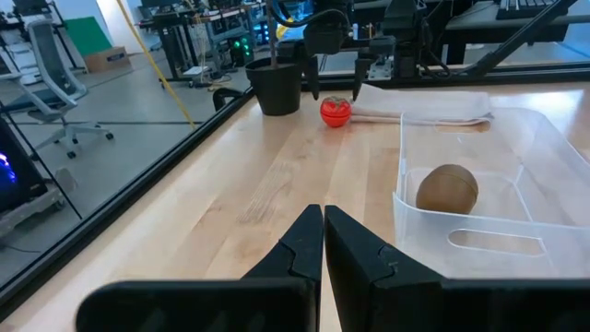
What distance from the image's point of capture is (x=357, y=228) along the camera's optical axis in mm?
85

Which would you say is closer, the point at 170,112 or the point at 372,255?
the point at 372,255

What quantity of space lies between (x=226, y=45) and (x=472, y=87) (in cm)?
473.8

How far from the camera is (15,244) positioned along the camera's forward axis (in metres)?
1.652

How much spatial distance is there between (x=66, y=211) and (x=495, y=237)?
230.3cm

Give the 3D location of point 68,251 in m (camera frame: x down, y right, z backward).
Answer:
(0.089, -0.248, -0.320)

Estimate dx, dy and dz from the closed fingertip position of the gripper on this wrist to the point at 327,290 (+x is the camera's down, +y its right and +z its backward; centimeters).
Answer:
(8.4, 1.5, -14.1)

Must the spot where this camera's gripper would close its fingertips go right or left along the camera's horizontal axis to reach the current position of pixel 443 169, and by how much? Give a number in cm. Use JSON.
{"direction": "right", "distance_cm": 13.3}

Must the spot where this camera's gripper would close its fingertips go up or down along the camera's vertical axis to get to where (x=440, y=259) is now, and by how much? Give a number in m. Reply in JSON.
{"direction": "down", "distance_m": 0.059}

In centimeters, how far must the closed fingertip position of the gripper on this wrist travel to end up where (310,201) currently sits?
25.0

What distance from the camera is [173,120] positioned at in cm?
309.2

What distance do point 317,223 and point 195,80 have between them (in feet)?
14.911

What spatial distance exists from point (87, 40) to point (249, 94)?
6.111 m

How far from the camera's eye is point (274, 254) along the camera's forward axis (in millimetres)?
69

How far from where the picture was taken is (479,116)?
473mm

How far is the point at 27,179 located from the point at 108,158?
0.680 meters

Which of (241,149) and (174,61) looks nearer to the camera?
(241,149)

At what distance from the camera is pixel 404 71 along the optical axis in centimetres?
65.5

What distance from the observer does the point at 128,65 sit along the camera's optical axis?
5526 millimetres

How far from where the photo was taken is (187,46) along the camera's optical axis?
14.581 feet

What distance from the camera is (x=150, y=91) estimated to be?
4.168m

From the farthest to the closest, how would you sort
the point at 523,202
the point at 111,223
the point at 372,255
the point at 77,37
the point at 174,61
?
the point at 77,37 → the point at 174,61 → the point at 111,223 → the point at 523,202 → the point at 372,255

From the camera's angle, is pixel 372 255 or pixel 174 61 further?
pixel 174 61

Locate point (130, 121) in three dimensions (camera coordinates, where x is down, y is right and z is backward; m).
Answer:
(-0.515, -1.809, -3.212)

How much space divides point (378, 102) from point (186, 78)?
169.13 inches

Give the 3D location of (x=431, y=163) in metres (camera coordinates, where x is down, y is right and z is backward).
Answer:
(-0.007, 0.178, -0.395)

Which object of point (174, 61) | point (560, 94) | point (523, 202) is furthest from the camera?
point (174, 61)
